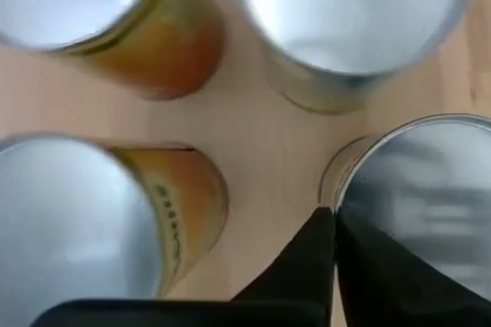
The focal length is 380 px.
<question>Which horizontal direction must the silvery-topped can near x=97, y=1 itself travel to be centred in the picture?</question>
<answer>right</answer>
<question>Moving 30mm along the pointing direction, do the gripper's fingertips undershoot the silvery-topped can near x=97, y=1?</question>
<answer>no</answer>
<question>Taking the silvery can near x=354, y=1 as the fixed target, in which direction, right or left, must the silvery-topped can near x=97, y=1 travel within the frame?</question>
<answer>right</answer>
